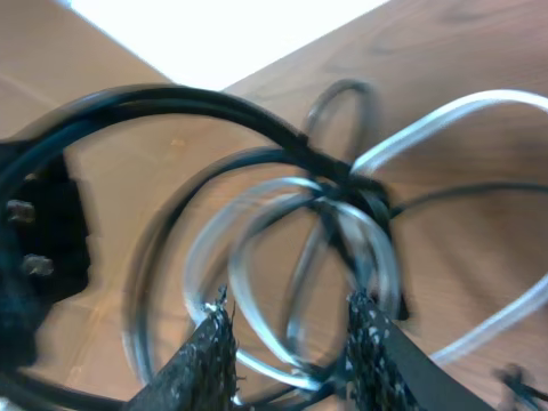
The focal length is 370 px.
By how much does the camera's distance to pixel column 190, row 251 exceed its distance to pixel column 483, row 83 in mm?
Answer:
Approximately 284 mm
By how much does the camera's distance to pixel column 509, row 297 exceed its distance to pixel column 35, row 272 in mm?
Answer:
Approximately 119 mm
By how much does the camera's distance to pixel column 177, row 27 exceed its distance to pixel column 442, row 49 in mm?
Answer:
Approximately 363 mm
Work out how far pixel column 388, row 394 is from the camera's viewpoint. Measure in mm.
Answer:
Approximately 62 mm
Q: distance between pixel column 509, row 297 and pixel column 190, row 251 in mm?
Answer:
Approximately 494 mm
